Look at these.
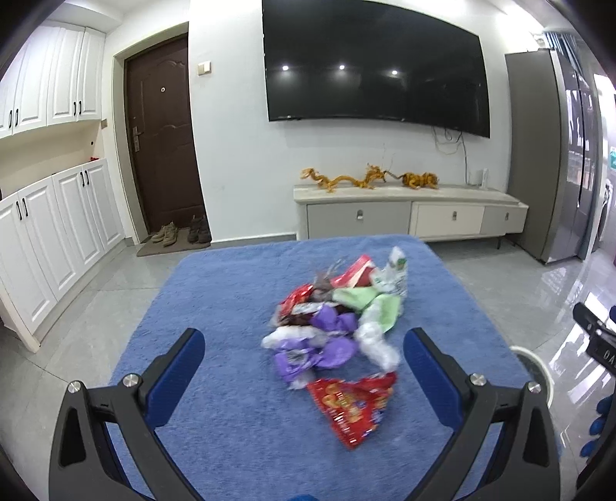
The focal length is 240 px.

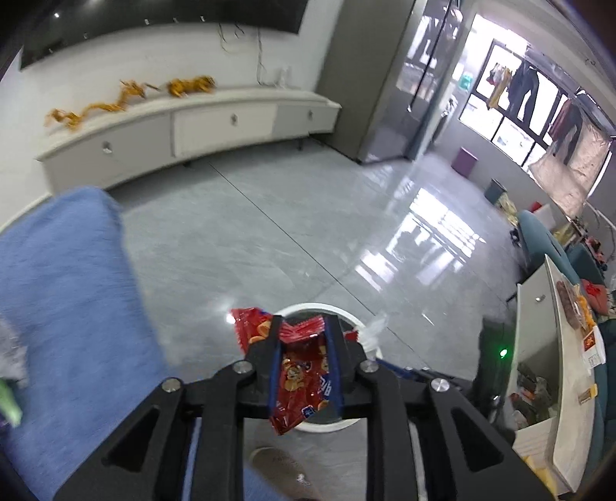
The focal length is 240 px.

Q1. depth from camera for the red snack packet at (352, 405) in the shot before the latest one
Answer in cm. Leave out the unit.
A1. 20.2

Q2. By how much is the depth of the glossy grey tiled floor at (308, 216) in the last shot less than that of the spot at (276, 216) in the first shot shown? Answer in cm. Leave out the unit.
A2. 39.4

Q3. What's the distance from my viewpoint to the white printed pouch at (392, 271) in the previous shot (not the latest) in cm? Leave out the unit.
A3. 30.4

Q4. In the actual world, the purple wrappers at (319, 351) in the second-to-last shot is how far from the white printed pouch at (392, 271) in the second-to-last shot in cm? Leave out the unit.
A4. 14.2

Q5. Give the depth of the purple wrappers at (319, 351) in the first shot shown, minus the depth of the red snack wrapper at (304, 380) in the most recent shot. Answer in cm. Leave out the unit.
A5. 14.7

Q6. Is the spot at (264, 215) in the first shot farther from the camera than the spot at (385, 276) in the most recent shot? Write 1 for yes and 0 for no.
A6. 1

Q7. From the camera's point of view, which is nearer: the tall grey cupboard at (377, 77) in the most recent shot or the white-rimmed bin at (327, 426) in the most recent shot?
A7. white-rimmed bin

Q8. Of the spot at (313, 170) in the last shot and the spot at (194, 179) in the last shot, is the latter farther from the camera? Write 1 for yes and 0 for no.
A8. 0

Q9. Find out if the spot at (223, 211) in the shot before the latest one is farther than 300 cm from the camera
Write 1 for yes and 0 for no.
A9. 0

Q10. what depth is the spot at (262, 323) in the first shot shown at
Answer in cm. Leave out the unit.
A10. 33.8

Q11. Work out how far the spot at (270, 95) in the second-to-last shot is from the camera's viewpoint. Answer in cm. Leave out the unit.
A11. 105.5

